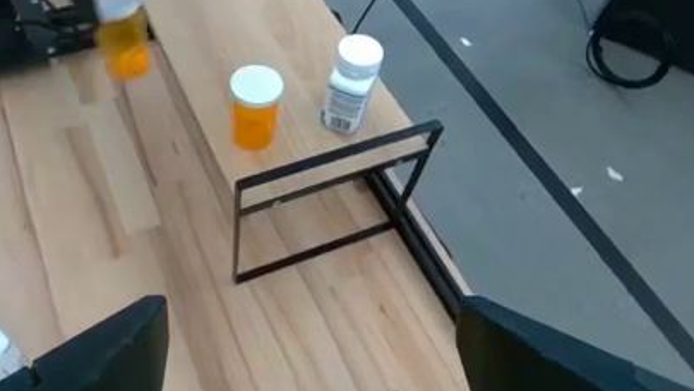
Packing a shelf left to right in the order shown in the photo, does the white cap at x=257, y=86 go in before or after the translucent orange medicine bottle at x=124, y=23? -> after
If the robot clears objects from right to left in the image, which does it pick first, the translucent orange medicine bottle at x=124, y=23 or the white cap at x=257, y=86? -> the white cap
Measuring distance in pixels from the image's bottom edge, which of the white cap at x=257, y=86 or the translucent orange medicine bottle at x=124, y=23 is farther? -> the translucent orange medicine bottle
